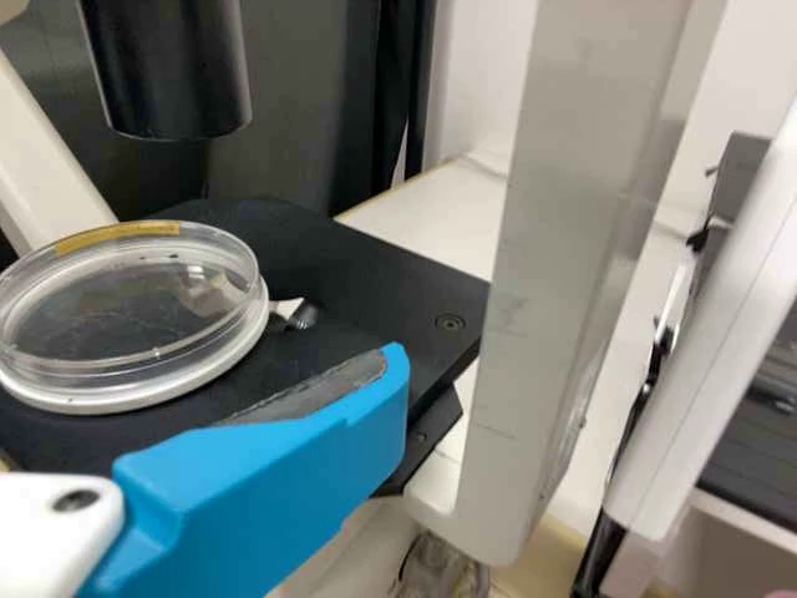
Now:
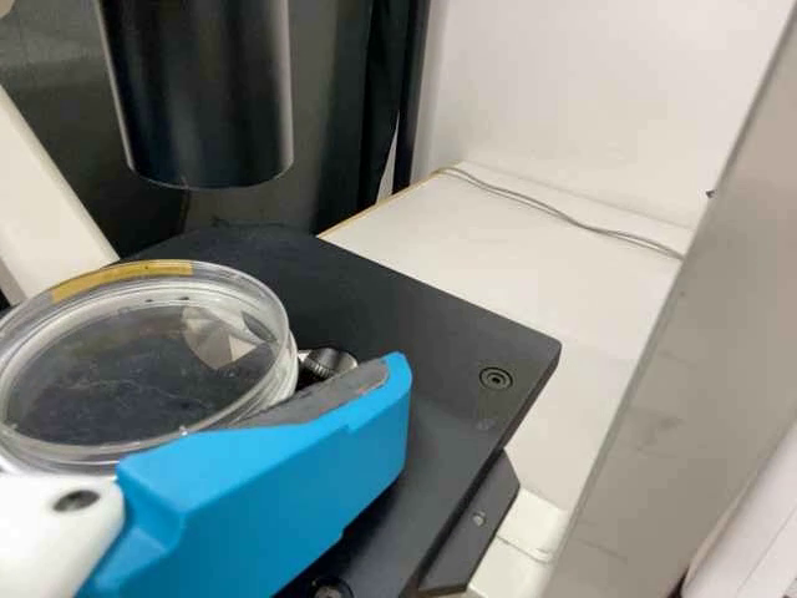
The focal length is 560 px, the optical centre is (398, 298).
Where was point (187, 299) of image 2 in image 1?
[176, 257]
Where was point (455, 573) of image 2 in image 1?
[394, 477]
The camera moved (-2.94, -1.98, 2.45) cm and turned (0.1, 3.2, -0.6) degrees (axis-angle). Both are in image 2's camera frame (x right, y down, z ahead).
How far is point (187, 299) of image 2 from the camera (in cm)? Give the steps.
Match in image 1: (176, 257)
Lens distortion: small
Without the rotation = (176, 257) rotated by (-0.1, -3.2, 0.6) degrees = (139, 254)
Disparity in x = 139 - 187 = -48 px
Pixels from centre = 139 - 398 = -259 px
Depth = (focal length * move right - pixels from centre * move ahead) / disparity = (560 * (-2.94) - (-259) * 2.45) / (-48) = (-1646.4 - (-634.55)) / (-48) = -1011.85 / (-48) = 21.1 cm
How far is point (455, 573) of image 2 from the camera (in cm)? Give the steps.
Match in image 1: (394, 477)
Lens distortion: small
Without the rotation = (394, 477) rotated by (-0.1, -3.2, 0.6) degrees = (361, 478)
Disparity in y = 478 - 573 = -95 px
Pixels from centre = 478 - 298 = 180 px
Depth = (focal length * move down - pixels from centre * move ahead) / disparity = (560 * (-1.98) - 180 * 2.45) / (-95) = (-1108.8 - 441) / (-95) = -1549.8 / (-95) = 16.3 cm
